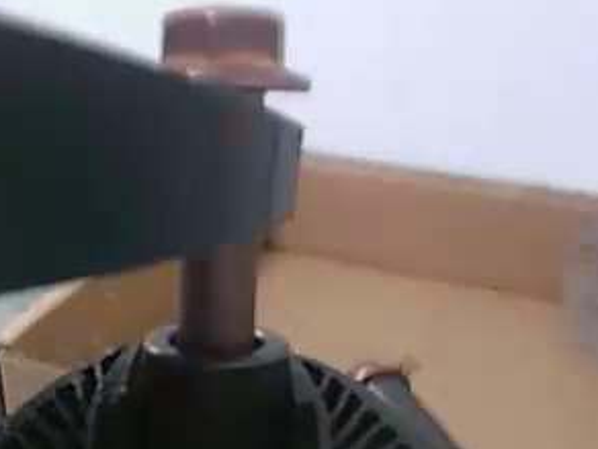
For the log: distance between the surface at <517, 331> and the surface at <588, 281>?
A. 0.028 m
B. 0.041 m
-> A. 0.028 m
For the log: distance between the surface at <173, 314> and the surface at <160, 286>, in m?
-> 0.015 m
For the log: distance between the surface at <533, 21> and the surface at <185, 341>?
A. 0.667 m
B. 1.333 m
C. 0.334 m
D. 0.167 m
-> C. 0.334 m
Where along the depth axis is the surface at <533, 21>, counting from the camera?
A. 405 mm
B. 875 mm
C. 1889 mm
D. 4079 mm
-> A. 405 mm
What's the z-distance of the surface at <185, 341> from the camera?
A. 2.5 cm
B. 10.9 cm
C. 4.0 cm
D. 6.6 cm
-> B. 10.9 cm
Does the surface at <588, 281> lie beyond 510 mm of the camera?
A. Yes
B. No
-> B. No
